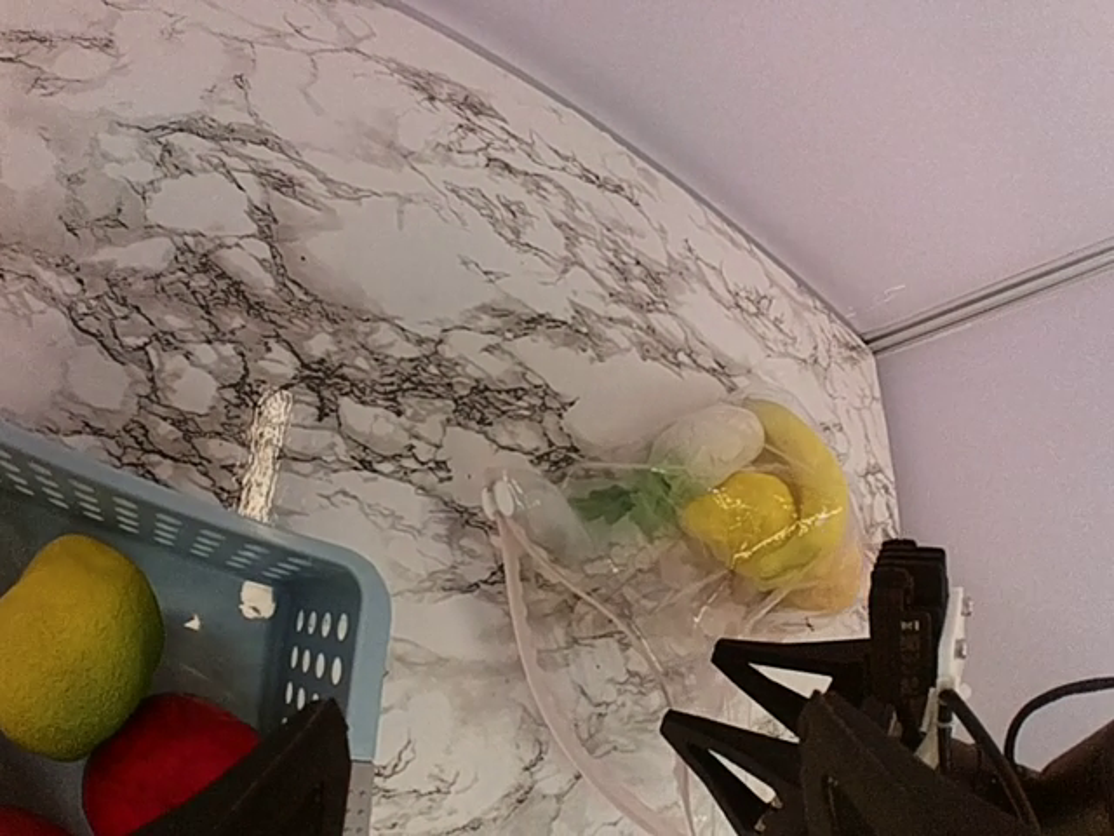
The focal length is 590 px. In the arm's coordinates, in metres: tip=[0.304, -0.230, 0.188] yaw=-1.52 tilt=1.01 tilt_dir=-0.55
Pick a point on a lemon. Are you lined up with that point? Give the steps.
Lemon: at (82, 634)
Where the gripper would land if lowered straight down: (368, 690)
Gap right in the picture ≈ -0.088 m
Gap up in the picture ≈ 0.007 m
Picture right, in the arm's axes = (cos(yaw), sin(yaw)) = (cos(-1.52), sin(-1.52)) = (0.051, -0.999)
Picture up, in the arm's axes = (-sin(yaw), cos(yaw)) = (0.999, 0.051)
Move = gap right × picture right + gap up × picture up = -0.088 × (0.051, -0.999) + 0.007 × (0.999, 0.051) = (0.003, 0.088) m
New position = tip + move = (0.304, -0.230) + (0.003, 0.088) = (0.307, -0.142) m
Length of the move = √(0.003² + 0.088²) = 0.088 m
Lined up (within 0.02 m)? 0.088 ≥ 0.02, so no
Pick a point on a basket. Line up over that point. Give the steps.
Basket: at (319, 645)
Where the gripper would land if lowered straight down: (368, 690)
Gap right in the picture ≈ -0.007 m
Gap up in the picture ≈ 0.012 m
Picture right, in the arm's axes = (cos(yaw), sin(yaw)) = (cos(-1.52), sin(-1.52)) = (0.051, -0.999)
Picture up, in the arm's axes = (-sin(yaw), cos(yaw)) = (0.999, 0.051)
Move = gap right × picture right + gap up × picture up = -0.007 × (0.051, -0.999) + 0.012 × (0.999, 0.051) = (0.012, 0.008) m
New position = tip + move = (0.304, -0.230) + (0.012, 0.008) = (0.316, -0.222) m
Length of the move = √(0.012² + 0.008²) = 0.014 m
Lined up already (within 0.02 m)? 0.014 < 0.02, so yes
